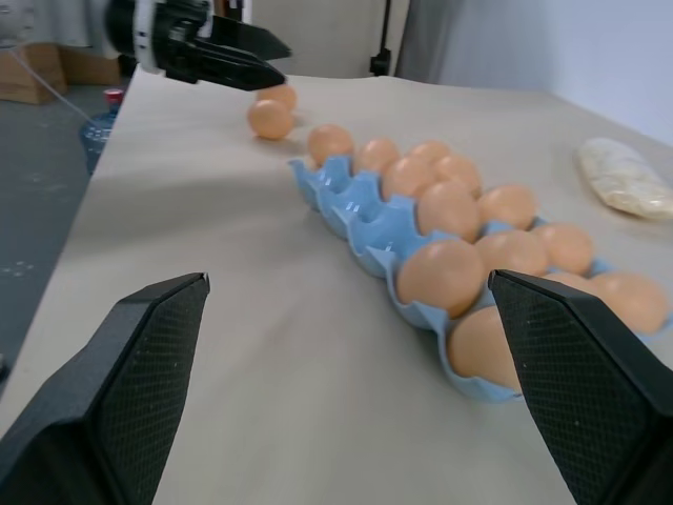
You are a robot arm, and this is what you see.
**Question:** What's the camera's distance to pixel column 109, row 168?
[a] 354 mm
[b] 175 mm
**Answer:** [a]

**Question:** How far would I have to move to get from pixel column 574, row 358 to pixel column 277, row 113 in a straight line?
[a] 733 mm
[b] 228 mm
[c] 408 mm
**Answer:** [c]

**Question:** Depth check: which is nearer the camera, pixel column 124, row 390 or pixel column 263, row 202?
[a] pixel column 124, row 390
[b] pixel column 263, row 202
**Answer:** [a]

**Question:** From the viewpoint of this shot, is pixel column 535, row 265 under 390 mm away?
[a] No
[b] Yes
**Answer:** [b]

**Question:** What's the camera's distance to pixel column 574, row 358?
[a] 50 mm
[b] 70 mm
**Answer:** [b]

